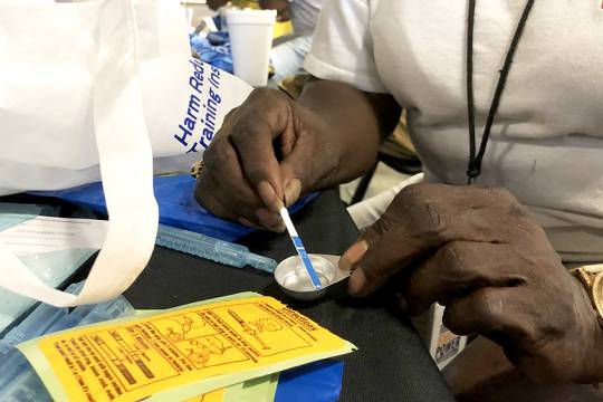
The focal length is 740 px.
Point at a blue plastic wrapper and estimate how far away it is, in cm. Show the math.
Position in the image: (169, 206)
Endpoints: (35, 192), (309, 201)
Apparent size = √((309 - 35)² + (201 - 192)²) = 274 px
Real size ≈ 22.5 cm
Distance from the camera = focal length · real size / apparent size = 740 · 22.5 / 274 = 60.8 cm
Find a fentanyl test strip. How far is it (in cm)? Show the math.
Position in the image: (300, 249)
Endpoints: (281, 208), (318, 289)
Apparent size = √((318 - 281)² + (289 - 208)²) = 89 px
Real size ≈ 6.7 cm
Distance from the camera = focal length · real size / apparent size = 740 · 6.7 / 89 = 55.7 cm
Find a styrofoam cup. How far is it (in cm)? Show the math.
Position in the image: (251, 44)
Endpoints: (249, 10), (252, 85)
Apparent size = √((252 - 249)² + (85 - 10)²) = 75 px
Real size ≈ 10.4 cm
Distance from the camera = focal length · real size / apparent size = 740 · 10.4 / 75 = 102.6 cm
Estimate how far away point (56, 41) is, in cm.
52.8
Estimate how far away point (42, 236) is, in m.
0.548
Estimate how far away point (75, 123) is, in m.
0.551
